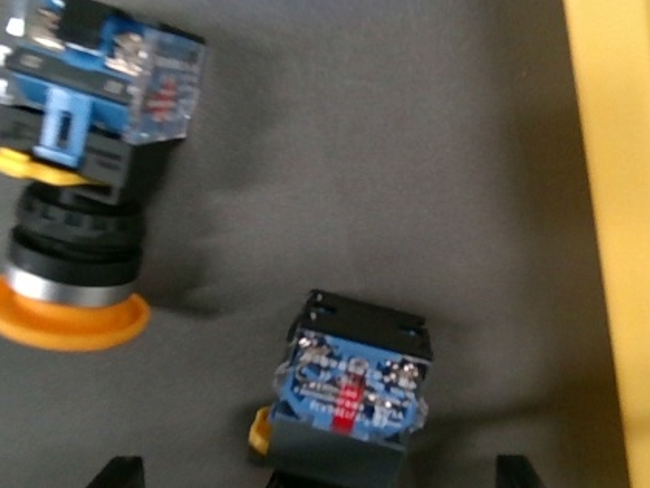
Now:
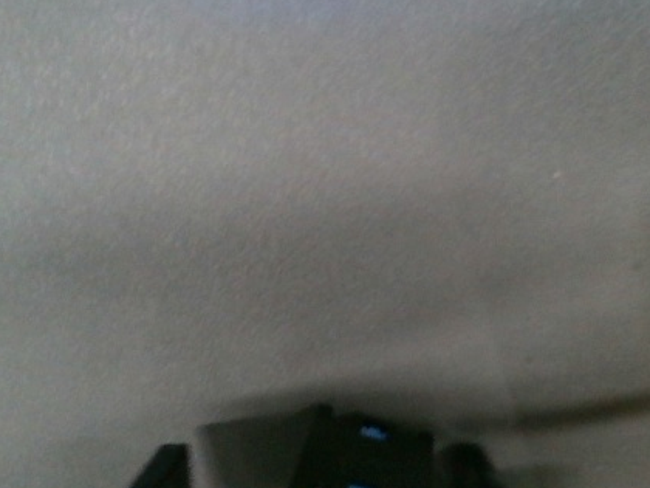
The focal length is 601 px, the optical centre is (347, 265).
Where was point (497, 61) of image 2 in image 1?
out of view
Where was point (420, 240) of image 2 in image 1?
out of view
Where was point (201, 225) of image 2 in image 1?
out of view
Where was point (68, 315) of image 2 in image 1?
out of view
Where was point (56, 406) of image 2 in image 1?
out of view
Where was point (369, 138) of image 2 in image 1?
out of view
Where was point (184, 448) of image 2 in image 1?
on the gripper
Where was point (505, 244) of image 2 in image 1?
out of view
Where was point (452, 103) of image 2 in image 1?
out of view
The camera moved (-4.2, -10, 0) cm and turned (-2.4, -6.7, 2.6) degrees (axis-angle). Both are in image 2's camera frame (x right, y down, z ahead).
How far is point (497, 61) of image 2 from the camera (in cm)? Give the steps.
Same point in image 1: out of view, so can't triangulate
Estimated depth ≈ 11.8 cm
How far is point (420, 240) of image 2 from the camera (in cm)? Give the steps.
Same point in image 1: out of view, so can't triangulate
Estimated depth ≈ 13.2 cm
